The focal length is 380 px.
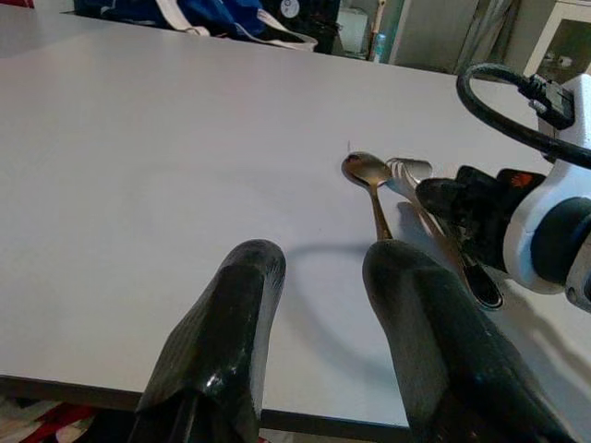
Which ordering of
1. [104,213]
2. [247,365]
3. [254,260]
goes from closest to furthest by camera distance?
[247,365] → [254,260] → [104,213]

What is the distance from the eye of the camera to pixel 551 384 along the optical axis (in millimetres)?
205

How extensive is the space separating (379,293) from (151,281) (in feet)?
0.535

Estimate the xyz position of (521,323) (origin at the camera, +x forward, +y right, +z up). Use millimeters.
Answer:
(235, 140, -64)

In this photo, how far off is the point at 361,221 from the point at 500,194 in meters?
0.109

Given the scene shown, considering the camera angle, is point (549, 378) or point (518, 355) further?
point (549, 378)

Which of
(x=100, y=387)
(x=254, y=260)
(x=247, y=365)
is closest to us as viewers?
(x=247, y=365)

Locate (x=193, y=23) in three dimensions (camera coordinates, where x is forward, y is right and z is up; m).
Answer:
(0.824, -0.229, 0.433)

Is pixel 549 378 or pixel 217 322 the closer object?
pixel 217 322

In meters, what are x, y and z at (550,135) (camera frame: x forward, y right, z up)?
(0.204, 0.137, 0.047)

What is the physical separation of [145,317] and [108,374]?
0.033 m

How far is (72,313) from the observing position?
0.191 metres

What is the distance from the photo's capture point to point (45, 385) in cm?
16.7

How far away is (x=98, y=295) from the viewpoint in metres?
0.202

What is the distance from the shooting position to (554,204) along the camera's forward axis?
188mm

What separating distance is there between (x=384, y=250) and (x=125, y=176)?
10.11 inches

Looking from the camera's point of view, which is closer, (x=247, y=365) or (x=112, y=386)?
(x=247, y=365)

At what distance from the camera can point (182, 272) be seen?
22.5 cm

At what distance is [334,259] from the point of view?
0.260m

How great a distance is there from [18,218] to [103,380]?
0.134 meters

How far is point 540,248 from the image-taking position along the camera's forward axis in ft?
0.623

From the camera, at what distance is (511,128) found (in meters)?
0.154

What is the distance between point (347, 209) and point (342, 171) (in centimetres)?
6.4
